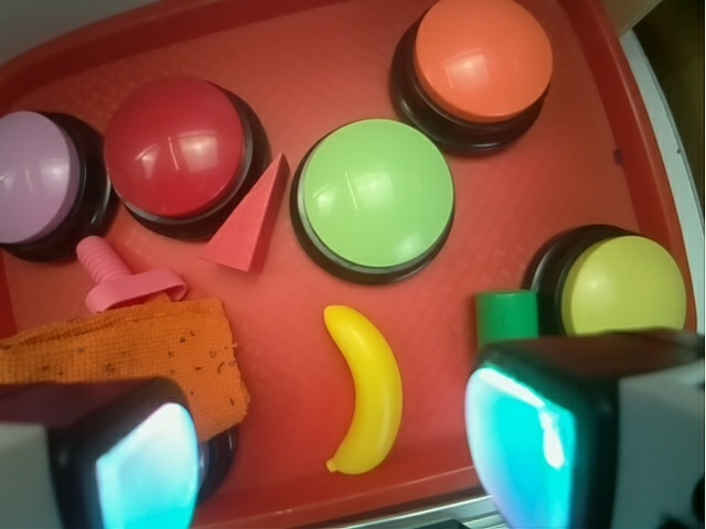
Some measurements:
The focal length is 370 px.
<question>In this picture, how far from the camera is the banana, in millimetres? Answer "not visible" if you can't see it.</question>
<answer>191</answer>
<question>In three-dimensional space, how far apart are the red wedge at column 248, row 217 and pixel column 501, row 250, in millimetres? Answer "not visible" if you can't see it.</question>
<answer>142</answer>
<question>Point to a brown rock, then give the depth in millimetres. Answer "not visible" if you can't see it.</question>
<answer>not visible</answer>
